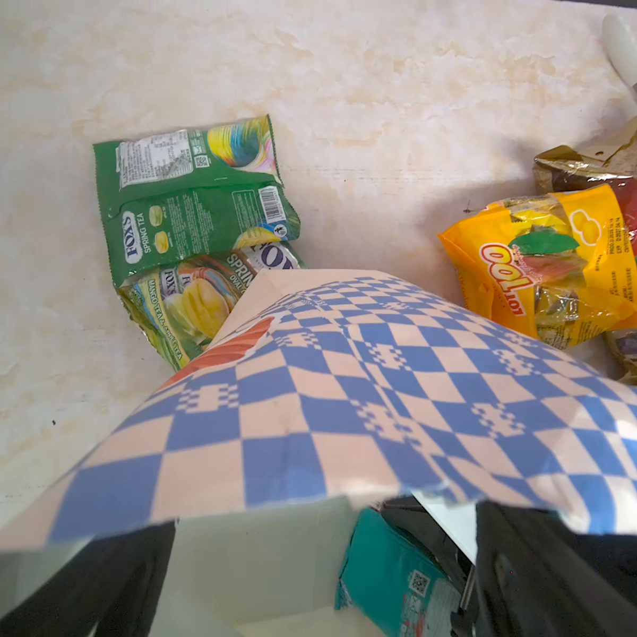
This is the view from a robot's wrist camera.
**How broad is the green packet seen at <192, 197>?**
Just about 16.4cm.

**Kindly provide the distance between the green packet seen at <192, 197> and the teal packet seen at <394, 582>.**
The distance is about 33.6cm.

